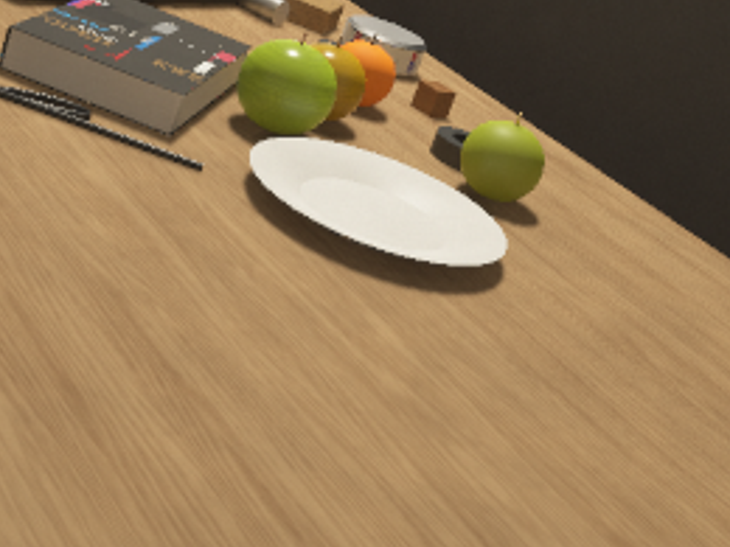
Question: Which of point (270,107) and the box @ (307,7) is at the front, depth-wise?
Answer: point (270,107)

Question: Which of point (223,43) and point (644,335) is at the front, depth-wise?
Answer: point (644,335)

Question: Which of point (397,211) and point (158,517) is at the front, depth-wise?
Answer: point (158,517)

